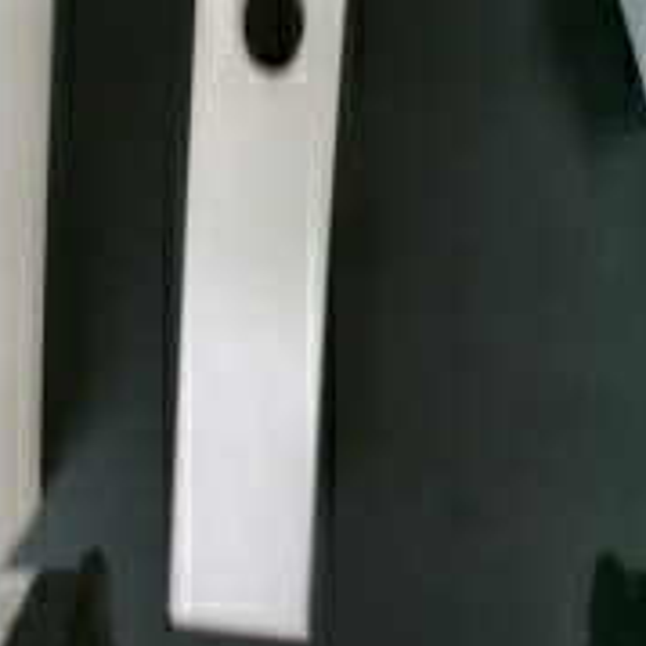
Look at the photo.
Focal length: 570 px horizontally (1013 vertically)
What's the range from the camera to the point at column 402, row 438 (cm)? 15.8 centimeters.
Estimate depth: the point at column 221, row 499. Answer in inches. The camera is 5.0 inches from the point at column 221, row 499.
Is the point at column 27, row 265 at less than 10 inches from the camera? Yes
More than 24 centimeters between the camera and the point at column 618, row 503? No
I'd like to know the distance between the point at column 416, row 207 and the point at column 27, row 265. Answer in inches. roughly 3.9 inches
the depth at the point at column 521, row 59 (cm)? Depth: 15.1 centimeters.
